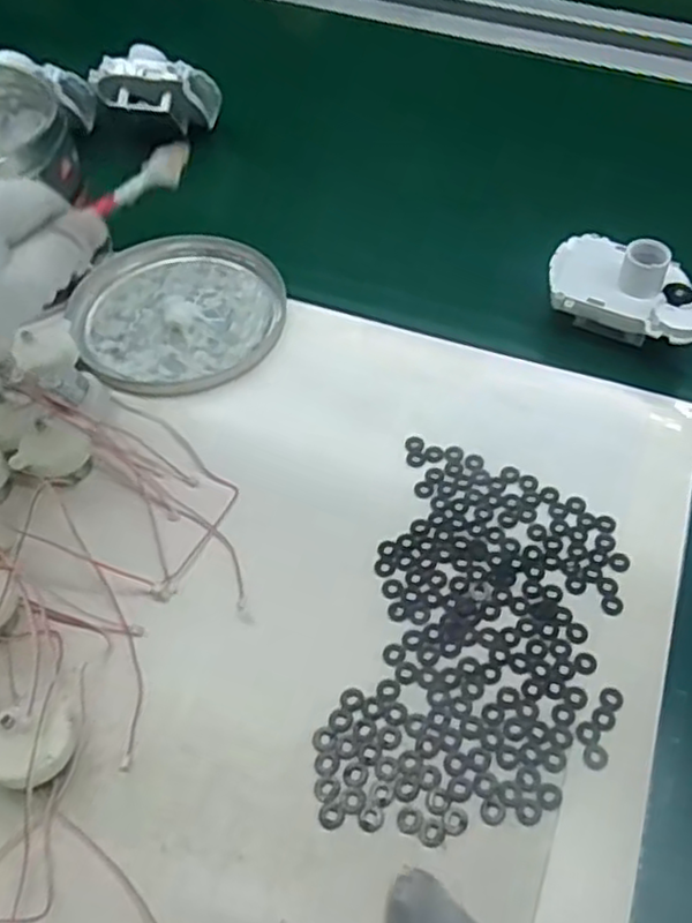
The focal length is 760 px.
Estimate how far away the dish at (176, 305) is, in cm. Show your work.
Edges: (66, 315), (286, 315)
Real size ≈ 14.0 cm
Size in the image = 286 - 66 = 220 px
Distance = focal length * real size / size in the image = 760 * 14.0 / 220 = 48.4 cm
